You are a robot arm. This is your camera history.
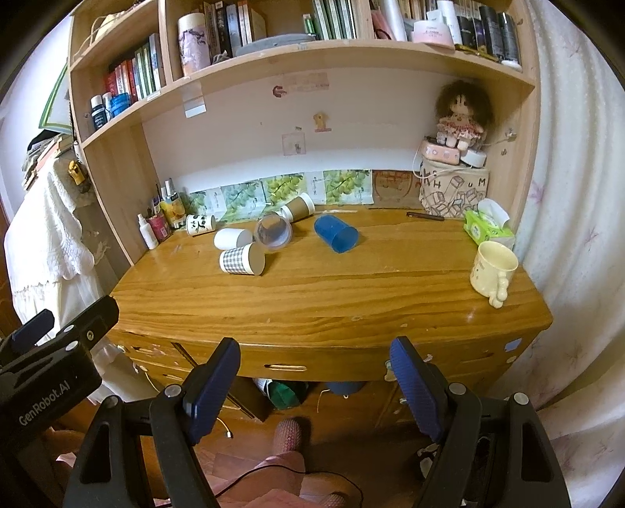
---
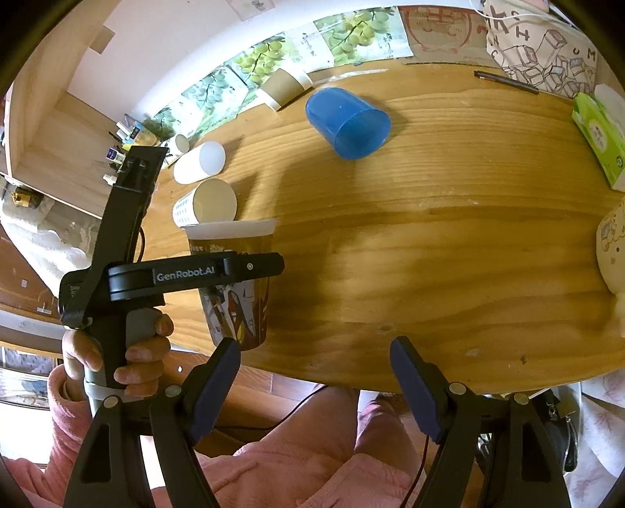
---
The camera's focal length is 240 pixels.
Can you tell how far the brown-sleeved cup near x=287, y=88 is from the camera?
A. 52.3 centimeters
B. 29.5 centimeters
B.
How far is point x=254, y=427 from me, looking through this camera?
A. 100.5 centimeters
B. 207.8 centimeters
A.
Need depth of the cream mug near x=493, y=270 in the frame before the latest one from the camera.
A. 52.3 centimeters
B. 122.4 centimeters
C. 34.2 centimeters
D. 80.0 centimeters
C.
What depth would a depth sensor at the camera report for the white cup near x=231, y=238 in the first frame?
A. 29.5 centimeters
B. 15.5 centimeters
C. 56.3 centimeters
C.
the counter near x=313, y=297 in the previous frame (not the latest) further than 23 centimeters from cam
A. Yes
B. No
A.
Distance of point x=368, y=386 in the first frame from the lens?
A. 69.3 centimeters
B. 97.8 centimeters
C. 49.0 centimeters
B.
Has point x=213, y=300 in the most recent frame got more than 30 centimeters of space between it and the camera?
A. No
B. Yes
A.
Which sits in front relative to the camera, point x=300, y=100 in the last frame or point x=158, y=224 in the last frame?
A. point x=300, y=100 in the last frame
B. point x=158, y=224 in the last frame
A.
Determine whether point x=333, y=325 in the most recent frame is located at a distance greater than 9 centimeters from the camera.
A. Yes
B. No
A.
